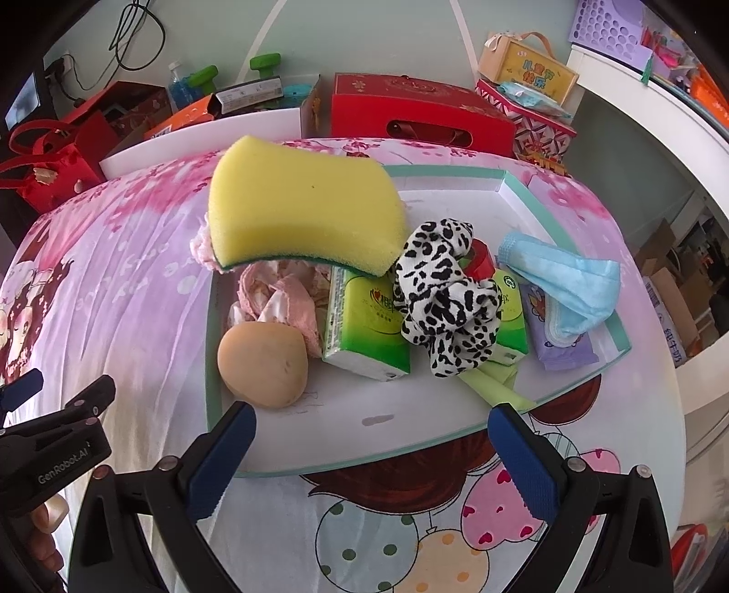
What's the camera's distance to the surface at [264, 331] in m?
0.133 meters
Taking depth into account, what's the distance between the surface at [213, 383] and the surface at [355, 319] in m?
0.085 meters
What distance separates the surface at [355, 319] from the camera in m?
0.134 meters
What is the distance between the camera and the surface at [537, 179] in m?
0.307 meters
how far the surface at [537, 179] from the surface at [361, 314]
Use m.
0.355 meters
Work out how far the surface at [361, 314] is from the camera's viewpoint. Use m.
0.137 meters
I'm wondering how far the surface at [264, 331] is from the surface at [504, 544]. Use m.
0.185 meters
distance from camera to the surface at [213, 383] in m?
0.132 meters
